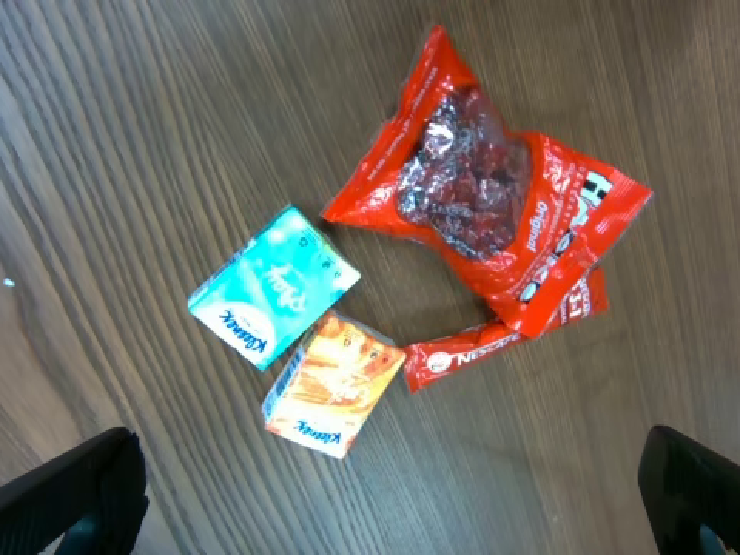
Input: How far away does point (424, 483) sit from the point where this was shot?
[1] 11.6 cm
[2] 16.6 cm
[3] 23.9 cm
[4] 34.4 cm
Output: [4] 34.4 cm
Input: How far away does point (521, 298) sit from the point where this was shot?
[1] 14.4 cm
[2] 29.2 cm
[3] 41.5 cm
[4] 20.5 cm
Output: [2] 29.2 cm
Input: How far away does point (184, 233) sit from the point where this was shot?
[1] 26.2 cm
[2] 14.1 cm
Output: [1] 26.2 cm
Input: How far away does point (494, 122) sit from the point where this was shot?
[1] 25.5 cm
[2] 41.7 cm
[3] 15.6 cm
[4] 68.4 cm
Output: [1] 25.5 cm
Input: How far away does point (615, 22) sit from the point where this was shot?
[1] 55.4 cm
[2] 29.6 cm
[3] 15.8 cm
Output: [2] 29.6 cm
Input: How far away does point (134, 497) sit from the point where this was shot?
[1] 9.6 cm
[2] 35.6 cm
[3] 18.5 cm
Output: [1] 9.6 cm
